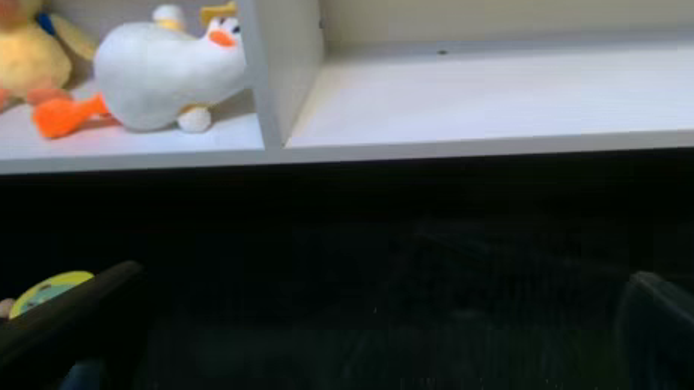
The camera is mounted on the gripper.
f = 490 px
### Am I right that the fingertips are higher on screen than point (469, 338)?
Yes.

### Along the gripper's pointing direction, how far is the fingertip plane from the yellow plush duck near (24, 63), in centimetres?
30.3 centimetres.

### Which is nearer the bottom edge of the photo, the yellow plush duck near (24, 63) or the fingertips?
The fingertips.

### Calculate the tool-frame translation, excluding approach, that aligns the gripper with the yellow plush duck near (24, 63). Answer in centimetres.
Left by 30.6 centimetres, down by 7.6 centimetres.

